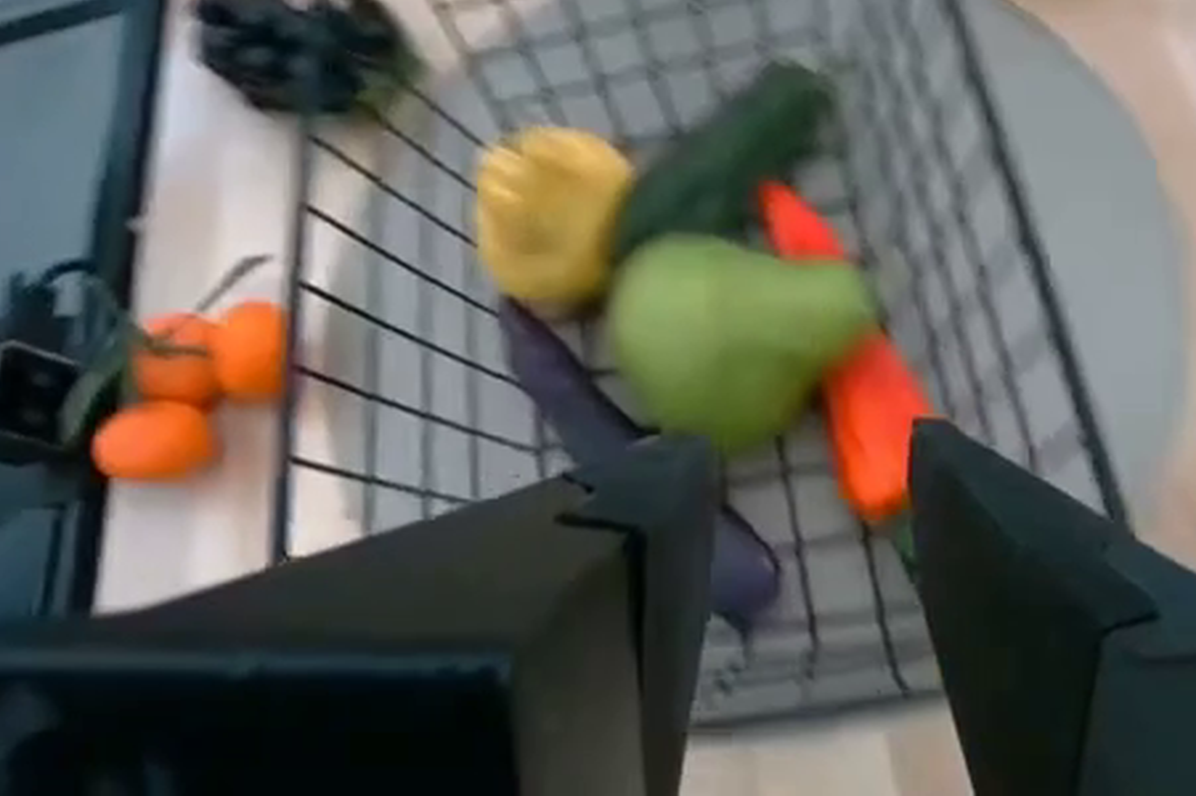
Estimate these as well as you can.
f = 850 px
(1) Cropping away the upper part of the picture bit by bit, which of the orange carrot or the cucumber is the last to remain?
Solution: the orange carrot
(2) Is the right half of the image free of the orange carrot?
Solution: no
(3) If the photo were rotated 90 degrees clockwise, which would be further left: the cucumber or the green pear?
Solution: the green pear
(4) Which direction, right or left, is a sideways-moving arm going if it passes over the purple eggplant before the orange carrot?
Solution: right
